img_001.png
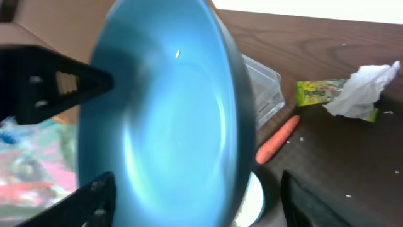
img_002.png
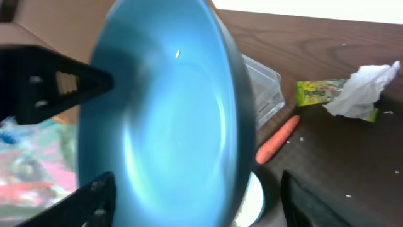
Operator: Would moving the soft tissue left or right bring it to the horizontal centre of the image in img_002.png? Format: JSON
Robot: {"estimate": "left"}
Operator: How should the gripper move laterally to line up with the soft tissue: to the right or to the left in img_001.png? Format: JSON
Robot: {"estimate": "right"}
